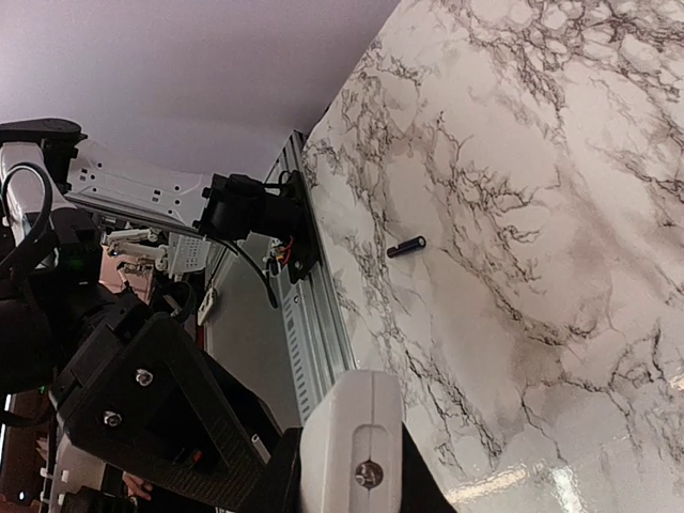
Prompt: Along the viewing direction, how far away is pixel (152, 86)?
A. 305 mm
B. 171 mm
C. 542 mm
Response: C

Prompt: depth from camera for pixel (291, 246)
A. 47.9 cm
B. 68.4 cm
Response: A

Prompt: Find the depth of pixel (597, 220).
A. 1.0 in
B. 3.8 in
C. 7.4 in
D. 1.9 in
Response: C

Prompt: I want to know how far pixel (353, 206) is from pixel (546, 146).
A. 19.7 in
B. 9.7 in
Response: B

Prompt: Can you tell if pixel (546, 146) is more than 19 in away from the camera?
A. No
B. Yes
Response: A

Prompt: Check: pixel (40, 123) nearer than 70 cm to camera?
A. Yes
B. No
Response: A

